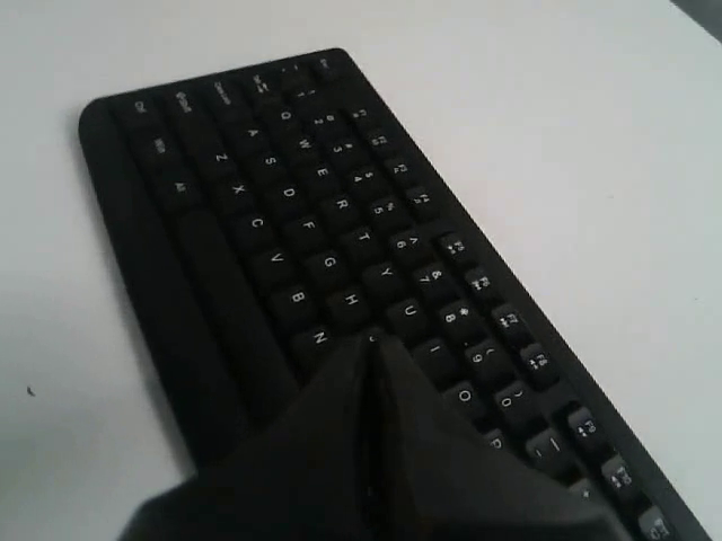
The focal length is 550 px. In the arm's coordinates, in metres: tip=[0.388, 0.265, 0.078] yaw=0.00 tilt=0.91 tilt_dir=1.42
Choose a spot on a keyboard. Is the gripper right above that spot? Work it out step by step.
Keyboard: at (283, 202)
Going straight down, the gripper lands at: (305, 473)
Gap right in the picture ~ -0.018 m
Gap up in the picture ~ 0.106 m
Picture right, in the arm's axes = (cos(yaw), sin(yaw)) = (cos(0.00), sin(0.00)) = (1.000, 0.000)
Picture up, in the arm's axes = (-sin(yaw), cos(yaw)) = (0.000, 1.000)
Move = gap right * picture right + gap up * picture up = -0.018 * (1.000, 0.000) + 0.106 * (0.000, 1.000) = (-0.018, 0.106) m
Goal = tip + move = (0.388, 0.265) + (-0.018, 0.106) = (0.370, 0.371) m
Distance to move = sqrt((-0.018)**2 + 0.106**2) = 0.108 m
Lined up (within 0.02 m)? 0.108 >= 0.02, so no
